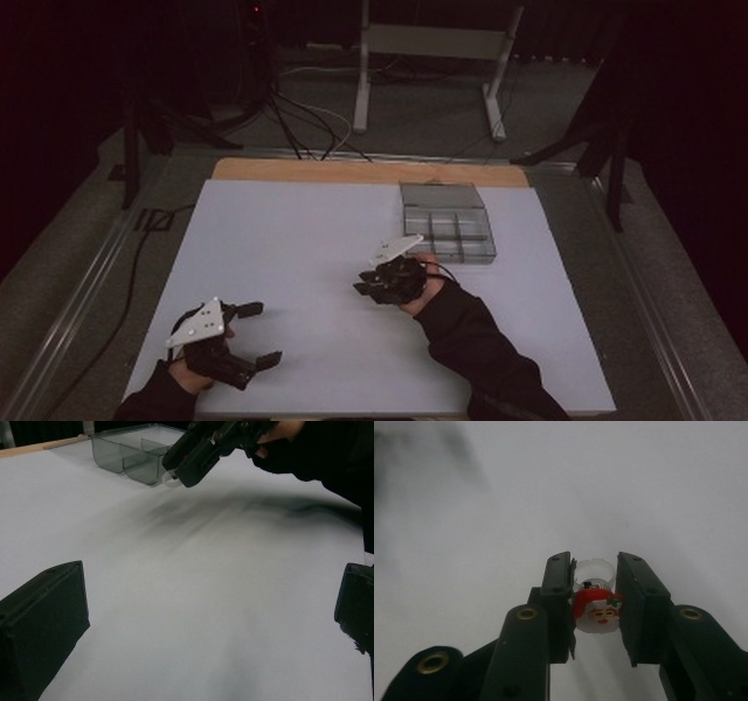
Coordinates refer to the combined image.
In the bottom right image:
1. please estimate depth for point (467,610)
16.9 cm
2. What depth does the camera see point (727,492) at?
20.8 cm
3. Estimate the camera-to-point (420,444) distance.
25.0 cm
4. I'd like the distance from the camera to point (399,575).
18.4 cm
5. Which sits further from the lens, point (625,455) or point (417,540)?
Point (625,455)
